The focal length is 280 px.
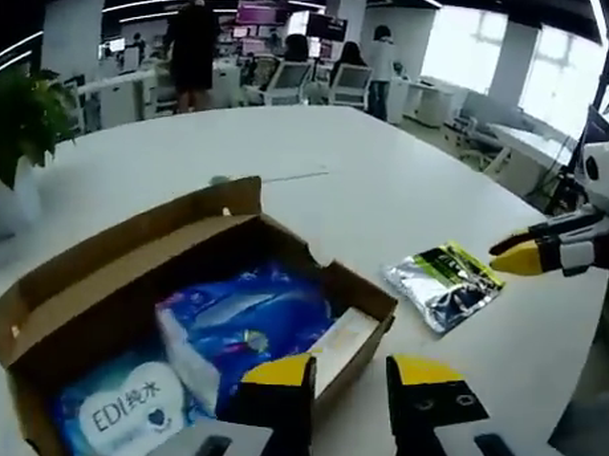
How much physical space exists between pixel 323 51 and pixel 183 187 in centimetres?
395.1

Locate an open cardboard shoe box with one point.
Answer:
(65,289)

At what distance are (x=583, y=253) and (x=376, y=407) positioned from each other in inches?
8.77

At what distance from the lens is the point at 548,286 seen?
0.322 meters

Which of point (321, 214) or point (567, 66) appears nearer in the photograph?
point (321, 214)

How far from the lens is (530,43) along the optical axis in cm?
285.5

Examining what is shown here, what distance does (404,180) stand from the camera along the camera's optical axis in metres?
0.573

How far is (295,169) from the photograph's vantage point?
0.563 metres

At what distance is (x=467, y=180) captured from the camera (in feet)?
2.059

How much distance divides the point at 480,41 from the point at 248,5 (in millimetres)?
4167

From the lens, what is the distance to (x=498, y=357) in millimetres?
233

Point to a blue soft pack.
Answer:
(251, 322)

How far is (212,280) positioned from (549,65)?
18.099 ft

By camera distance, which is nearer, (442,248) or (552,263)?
(552,263)

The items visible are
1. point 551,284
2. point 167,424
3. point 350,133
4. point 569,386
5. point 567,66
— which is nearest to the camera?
point 167,424

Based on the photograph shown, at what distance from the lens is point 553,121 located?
9.711 ft

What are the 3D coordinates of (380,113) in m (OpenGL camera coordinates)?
(1.006, 1.614, -3.591)

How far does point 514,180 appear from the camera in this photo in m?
2.166

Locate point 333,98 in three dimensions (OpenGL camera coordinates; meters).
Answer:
(0.292, 1.497, -3.002)
